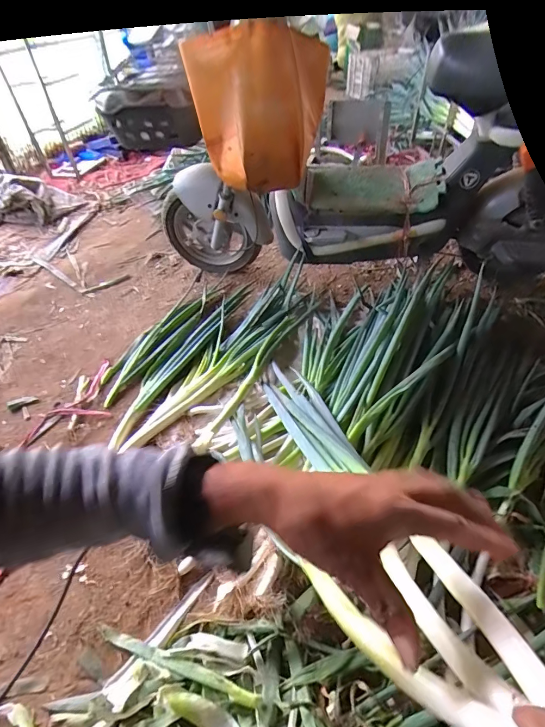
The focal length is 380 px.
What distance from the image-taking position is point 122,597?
691 millimetres

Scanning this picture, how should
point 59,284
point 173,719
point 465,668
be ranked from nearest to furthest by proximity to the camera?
point 465,668 → point 173,719 → point 59,284

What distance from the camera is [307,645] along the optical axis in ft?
2.00

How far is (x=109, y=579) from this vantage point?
0.71 m

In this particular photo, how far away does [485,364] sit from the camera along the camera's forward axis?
3.006 ft

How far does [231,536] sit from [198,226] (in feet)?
3.97

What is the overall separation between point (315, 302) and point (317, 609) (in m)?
0.84

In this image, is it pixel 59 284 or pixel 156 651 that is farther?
pixel 59 284

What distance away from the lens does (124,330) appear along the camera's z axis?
119.0cm

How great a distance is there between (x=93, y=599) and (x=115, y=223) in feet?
5.16

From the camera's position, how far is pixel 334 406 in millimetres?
823

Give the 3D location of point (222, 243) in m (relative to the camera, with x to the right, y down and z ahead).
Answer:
(-0.172, -0.415, 1.321)

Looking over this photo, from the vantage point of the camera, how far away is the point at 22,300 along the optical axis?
4.585 feet

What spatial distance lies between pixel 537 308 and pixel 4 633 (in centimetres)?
152.8

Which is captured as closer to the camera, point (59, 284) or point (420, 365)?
point (420, 365)

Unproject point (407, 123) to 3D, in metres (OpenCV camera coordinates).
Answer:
(0.740, -1.321, 2.101)

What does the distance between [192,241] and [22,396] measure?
0.74 m

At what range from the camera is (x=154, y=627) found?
654 mm

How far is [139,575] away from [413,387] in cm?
65.6

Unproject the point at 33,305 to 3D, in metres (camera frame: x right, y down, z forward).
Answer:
(-0.857, -0.208, 1.373)

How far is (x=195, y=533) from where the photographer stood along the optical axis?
0.938 feet

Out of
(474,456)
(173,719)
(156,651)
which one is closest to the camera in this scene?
(173,719)

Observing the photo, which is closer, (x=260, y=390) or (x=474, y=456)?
(x=474, y=456)
